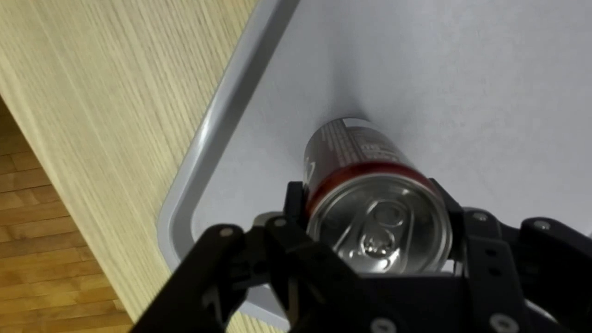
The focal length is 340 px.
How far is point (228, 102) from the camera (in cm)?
21.2
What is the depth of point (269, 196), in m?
0.250
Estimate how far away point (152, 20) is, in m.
0.213
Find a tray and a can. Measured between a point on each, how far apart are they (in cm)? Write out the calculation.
Tray: at (463, 72), depth ≈ 21.4 cm
Can: at (377, 212), depth ≈ 13.7 cm
Gap in the image plane ≈ 10.6 cm
Depth gap = 21.4 - 13.7 = 7.7 cm
Straight-line distance = sqrt(gap in the image plane^2 + depth gap^2) = sqrt(10.6^2 + 7.7^2) = 13.1 cm
